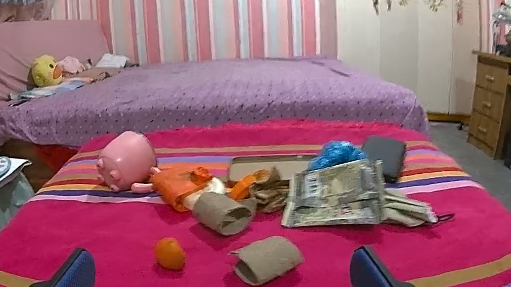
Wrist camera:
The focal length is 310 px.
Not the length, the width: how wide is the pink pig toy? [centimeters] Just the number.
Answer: 8.8
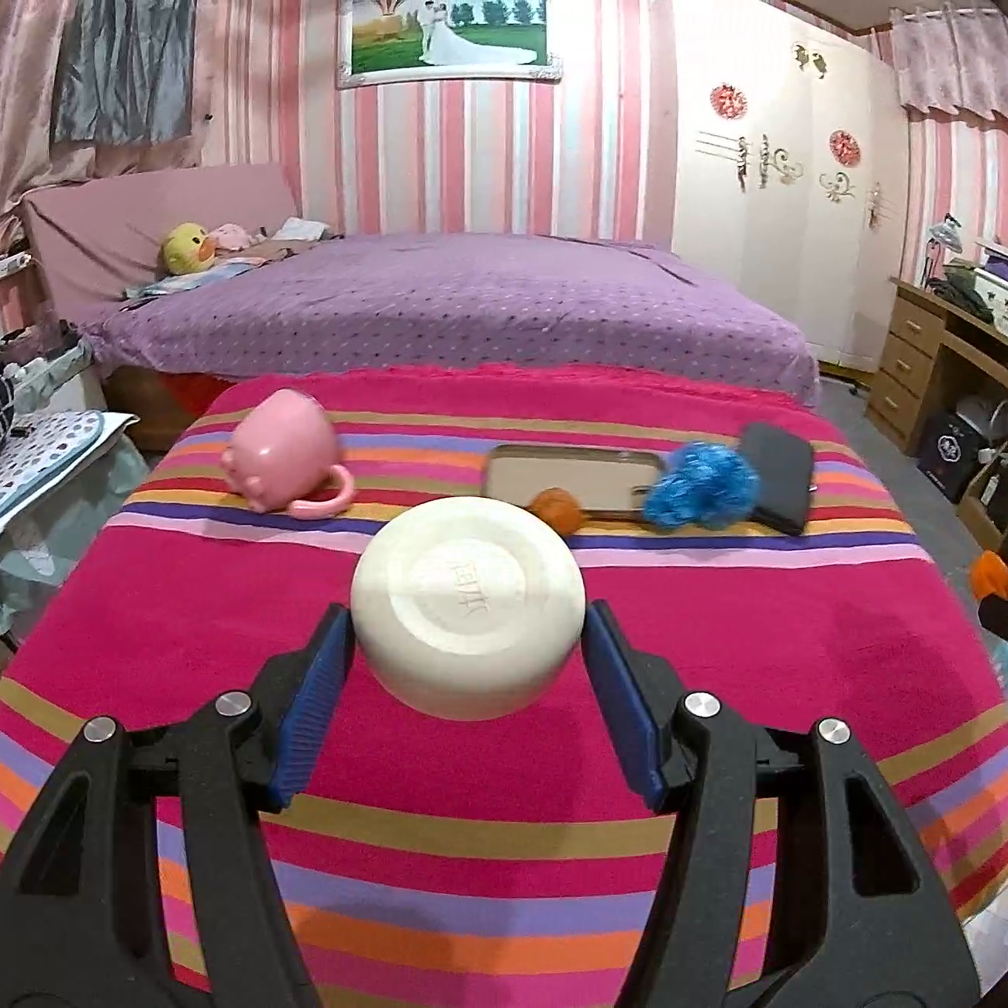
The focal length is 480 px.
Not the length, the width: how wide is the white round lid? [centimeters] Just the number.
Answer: 5.5
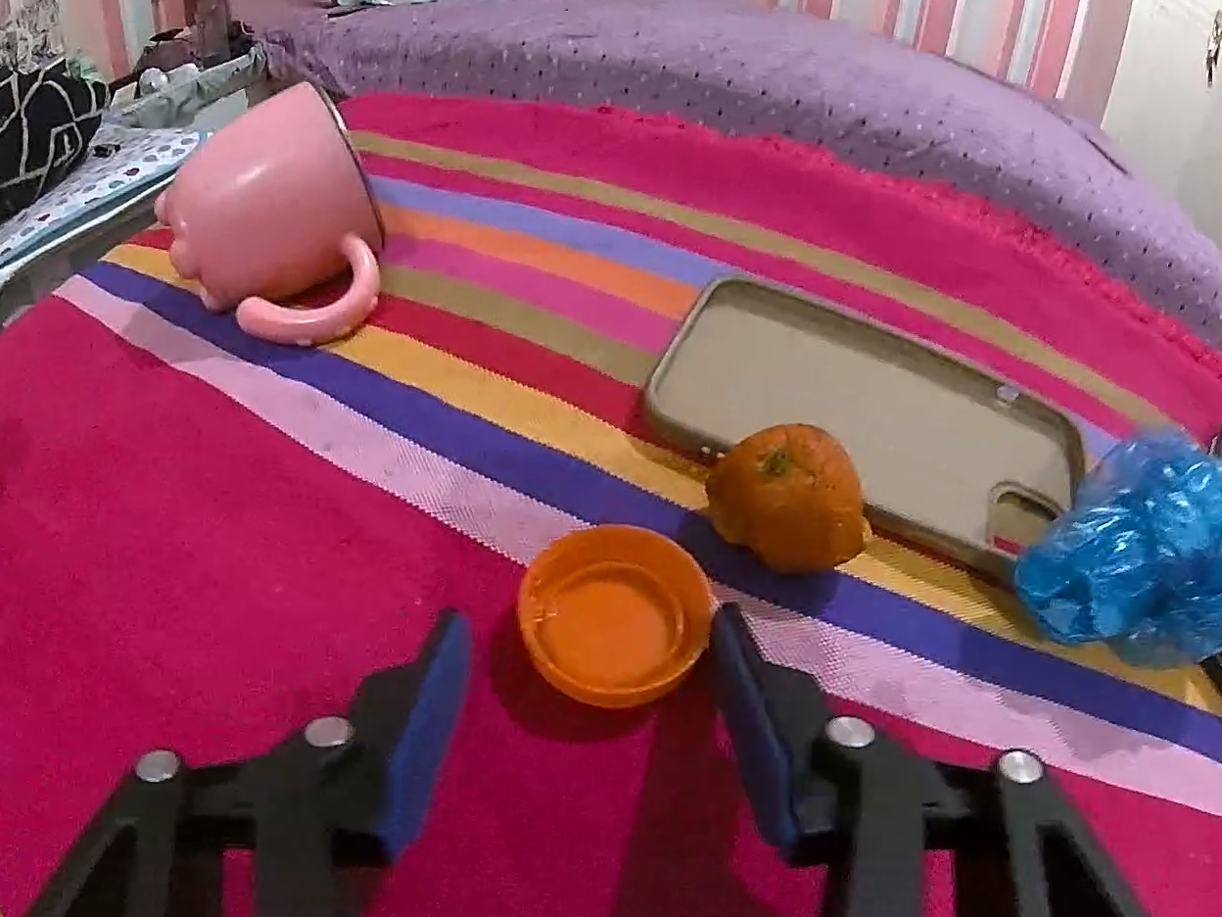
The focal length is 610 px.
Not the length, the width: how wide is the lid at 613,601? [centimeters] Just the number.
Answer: 4.0
